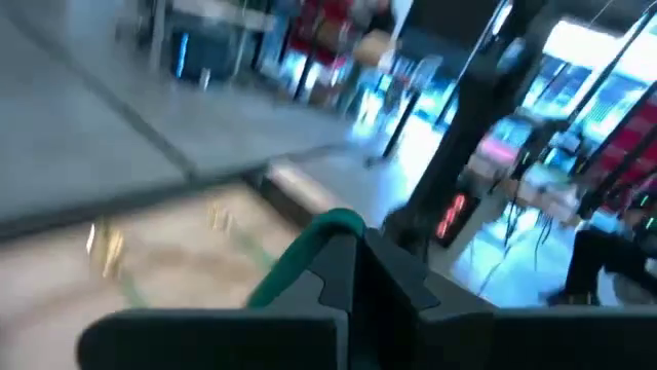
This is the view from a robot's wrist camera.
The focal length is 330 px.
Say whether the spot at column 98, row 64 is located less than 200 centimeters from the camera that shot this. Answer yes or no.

No.

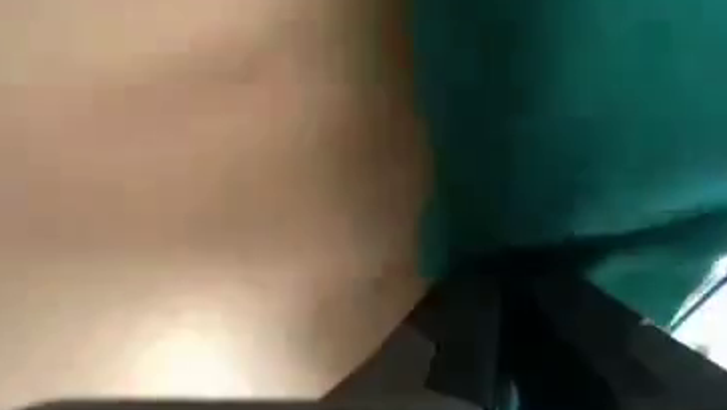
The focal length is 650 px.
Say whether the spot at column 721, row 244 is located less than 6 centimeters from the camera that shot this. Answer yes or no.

No.

